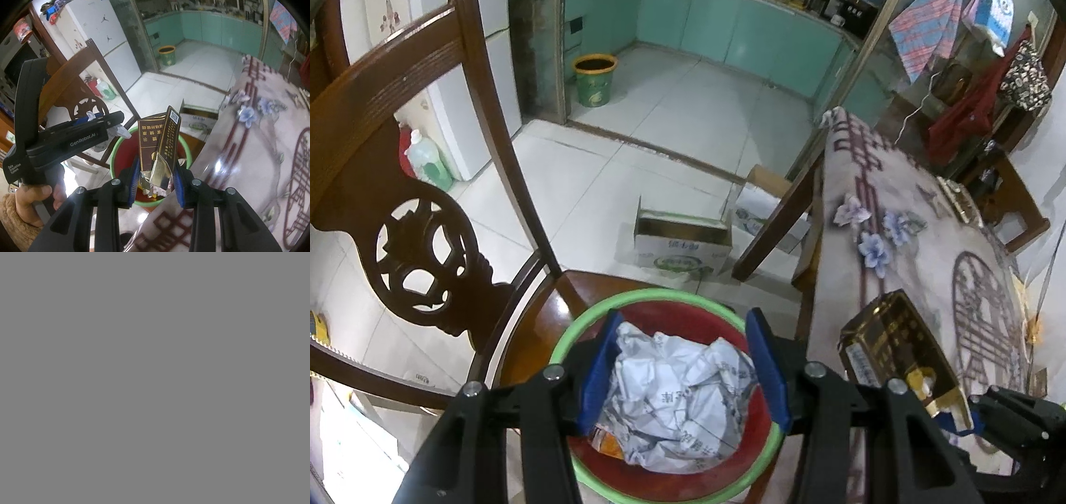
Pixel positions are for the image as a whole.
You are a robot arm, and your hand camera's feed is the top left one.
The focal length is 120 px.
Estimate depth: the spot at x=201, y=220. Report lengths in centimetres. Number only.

4.5

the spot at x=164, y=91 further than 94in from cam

No

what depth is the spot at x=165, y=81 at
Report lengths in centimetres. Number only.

145.6

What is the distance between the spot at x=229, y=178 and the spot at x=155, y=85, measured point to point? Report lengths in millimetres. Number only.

1454

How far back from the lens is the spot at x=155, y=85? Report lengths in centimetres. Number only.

146.5

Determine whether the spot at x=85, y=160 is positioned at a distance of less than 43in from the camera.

Yes

